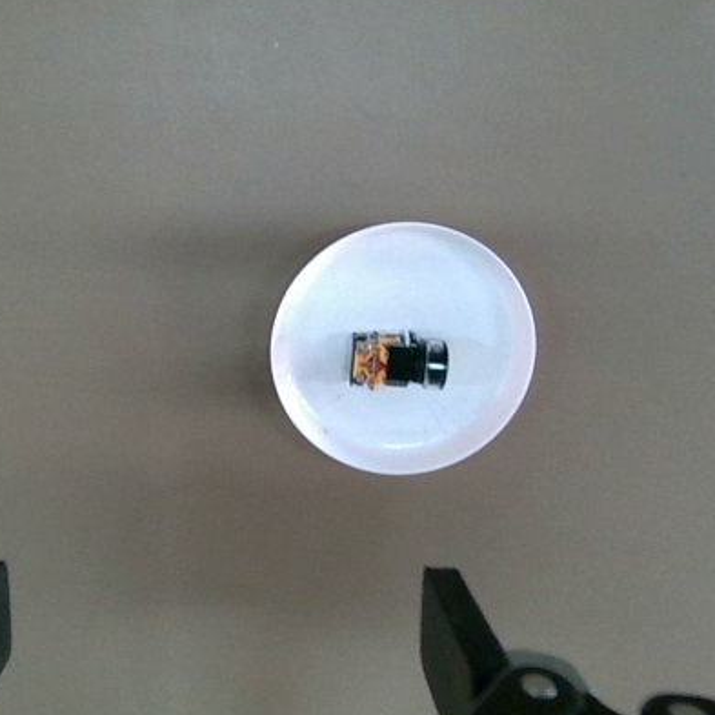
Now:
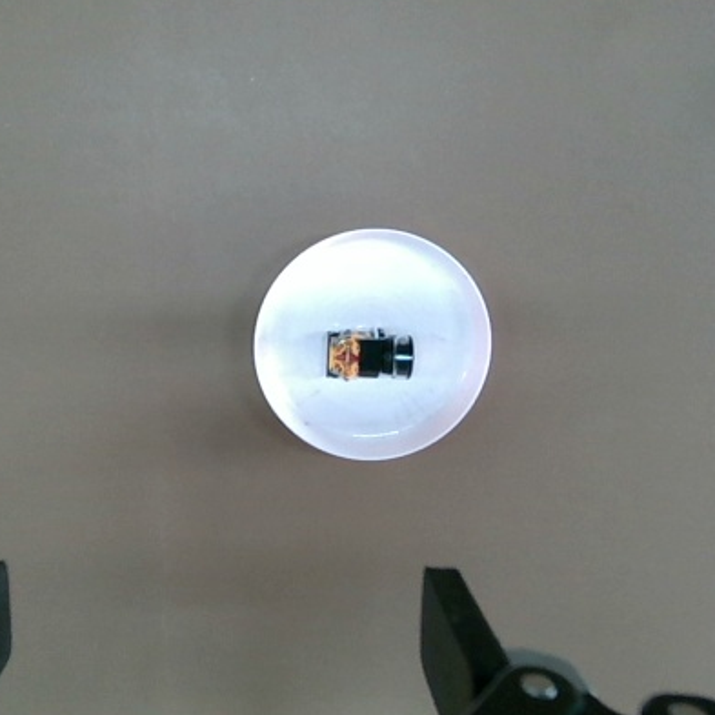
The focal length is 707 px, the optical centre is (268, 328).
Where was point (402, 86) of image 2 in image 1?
[450, 56]
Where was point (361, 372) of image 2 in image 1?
[388, 380]
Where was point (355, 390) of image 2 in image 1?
[381, 398]
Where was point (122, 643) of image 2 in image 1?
[125, 646]
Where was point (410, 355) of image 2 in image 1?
[444, 364]
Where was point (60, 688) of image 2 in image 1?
[61, 688]
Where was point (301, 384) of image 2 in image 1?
[321, 389]
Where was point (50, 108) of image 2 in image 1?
[45, 74]
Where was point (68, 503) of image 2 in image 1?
[67, 504]
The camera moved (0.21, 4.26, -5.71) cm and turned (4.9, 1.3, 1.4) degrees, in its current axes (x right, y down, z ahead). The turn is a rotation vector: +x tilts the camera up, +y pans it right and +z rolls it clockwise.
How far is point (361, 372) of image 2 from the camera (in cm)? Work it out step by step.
Match in image 1: (388, 380)
Lens distortion: small
With the camera's turn undone = (388, 380) rotated by (-4.9, -1.3, -1.4) degrees = (375, 438)
Parallax in y = 438 - 372 = 66 px
Pixels from centre = 438 - 328 = 110 px
Depth = (focal length · move down - pixels from centre · move ahead) / parallax = (707 · 4.26 - 110 · (-5.71)) / 66 = (3011.82 - (-628.1)) / 66 = 3639.92 / 66 = 55.2 cm
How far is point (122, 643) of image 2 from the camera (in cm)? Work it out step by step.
Match in image 1: (125, 646)
Lens distortion: small
With the camera's turn undone = (125, 646) rotated by (-4.9, -1.3, -1.4) degrees = (110, 727)
Parallax in y = 727 - 643 = 84 px
Pixels from centre = 727 - 328 = 399 px
Depth = (focal length · move down - pixels from centre · move ahead) / parallax = (707 · 4.26 - 399 · (-5.71)) / 84 = (3011.82 - (-2278.29)) / 84 = 5290.11 / 84 = 63.0 cm
